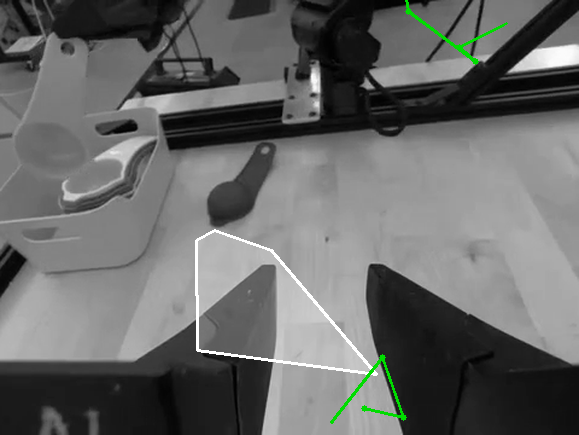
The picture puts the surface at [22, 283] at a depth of 0.402 m.
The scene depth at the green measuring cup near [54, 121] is 0.323 m.
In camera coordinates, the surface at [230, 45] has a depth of 3.067 m.
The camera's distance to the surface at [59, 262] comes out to 0.387 m.
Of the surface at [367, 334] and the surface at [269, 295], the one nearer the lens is the surface at [269, 295].
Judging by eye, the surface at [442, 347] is 0.064 m from the camera.
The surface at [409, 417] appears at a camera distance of 0.079 m.
